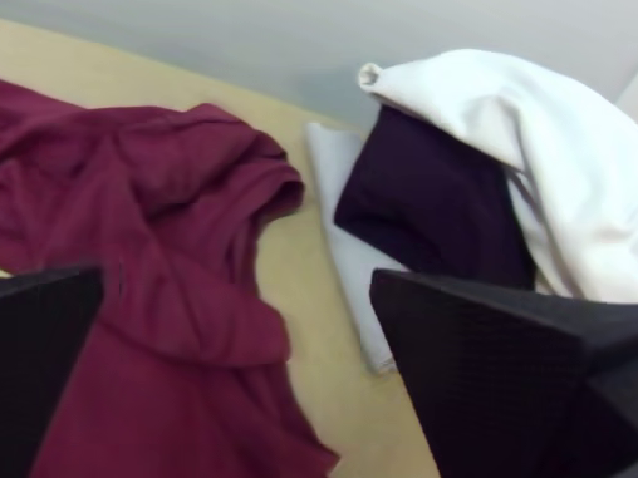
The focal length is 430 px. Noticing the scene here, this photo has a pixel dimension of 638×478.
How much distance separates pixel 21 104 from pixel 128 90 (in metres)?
0.094

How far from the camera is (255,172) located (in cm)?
27.9

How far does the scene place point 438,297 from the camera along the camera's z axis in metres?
0.083

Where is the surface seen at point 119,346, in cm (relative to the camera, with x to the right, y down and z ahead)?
(-9.0, 5.4, 18.3)

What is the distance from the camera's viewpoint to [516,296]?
71 millimetres

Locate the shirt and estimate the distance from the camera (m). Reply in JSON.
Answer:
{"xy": [166, 422], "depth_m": 0.175}

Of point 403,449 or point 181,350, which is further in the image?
point 403,449

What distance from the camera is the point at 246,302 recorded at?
20.8 centimetres

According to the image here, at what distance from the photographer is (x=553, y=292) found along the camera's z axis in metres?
0.242

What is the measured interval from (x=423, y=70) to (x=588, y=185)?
144 mm

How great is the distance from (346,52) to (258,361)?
0.408 m

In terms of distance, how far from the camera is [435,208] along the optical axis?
0.257 meters

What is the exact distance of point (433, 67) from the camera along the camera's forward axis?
293 mm

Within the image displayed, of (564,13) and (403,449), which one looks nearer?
(403,449)

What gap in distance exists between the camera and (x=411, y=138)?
10.82 inches

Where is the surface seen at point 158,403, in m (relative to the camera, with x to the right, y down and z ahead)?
(-0.069, 0.078, 0.178)

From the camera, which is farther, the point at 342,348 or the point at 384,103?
the point at 384,103

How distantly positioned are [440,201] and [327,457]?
0.157 meters
